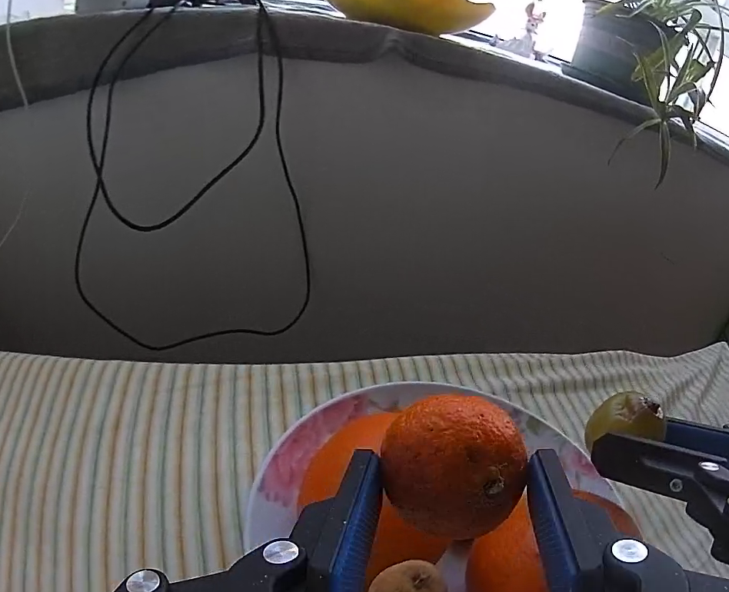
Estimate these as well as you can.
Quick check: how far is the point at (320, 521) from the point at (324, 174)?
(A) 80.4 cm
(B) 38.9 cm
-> B
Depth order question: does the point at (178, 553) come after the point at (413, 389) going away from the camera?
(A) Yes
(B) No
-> B
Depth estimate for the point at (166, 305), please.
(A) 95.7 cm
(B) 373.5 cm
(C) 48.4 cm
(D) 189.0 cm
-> C
